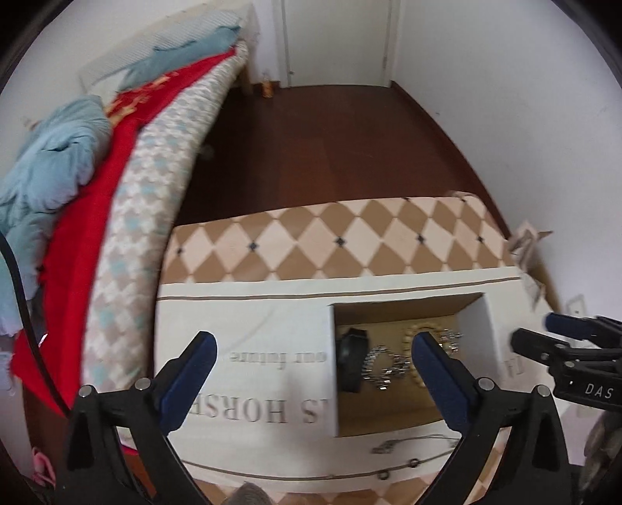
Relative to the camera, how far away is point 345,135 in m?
1.176

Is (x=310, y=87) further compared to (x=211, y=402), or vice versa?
(x=310, y=87)

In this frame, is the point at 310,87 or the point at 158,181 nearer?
the point at 158,181

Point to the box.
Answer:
(472, 330)

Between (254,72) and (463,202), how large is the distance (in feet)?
6.170

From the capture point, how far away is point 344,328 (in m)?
0.267

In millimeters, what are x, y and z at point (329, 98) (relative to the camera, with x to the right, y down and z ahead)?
(123, -1194, 1427)

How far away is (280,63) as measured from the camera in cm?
135.4

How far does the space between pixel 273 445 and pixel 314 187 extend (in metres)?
0.942

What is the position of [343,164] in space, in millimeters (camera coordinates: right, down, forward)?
(144, -466, 1052)

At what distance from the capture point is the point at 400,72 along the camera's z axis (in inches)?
53.72

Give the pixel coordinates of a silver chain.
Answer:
(383, 367)

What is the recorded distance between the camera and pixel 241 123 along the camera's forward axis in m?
1.285

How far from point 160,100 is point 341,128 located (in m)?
0.981

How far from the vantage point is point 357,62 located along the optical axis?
54.24 inches

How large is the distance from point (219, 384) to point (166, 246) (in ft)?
0.957

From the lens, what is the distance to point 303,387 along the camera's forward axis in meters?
0.238

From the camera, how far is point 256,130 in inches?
48.34

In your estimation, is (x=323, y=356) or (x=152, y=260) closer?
(x=323, y=356)
